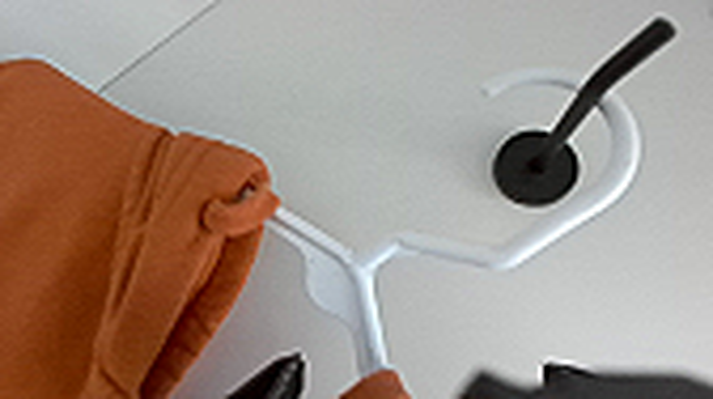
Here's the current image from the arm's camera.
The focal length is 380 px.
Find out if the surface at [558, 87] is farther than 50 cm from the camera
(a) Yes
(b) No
b
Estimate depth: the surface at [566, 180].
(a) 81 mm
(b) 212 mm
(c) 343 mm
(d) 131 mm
b
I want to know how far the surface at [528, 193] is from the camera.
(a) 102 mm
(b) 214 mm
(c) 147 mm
b
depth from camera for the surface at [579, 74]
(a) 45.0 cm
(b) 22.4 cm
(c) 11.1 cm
b
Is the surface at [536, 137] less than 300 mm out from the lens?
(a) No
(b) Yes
b
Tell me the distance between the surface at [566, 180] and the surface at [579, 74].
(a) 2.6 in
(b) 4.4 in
a
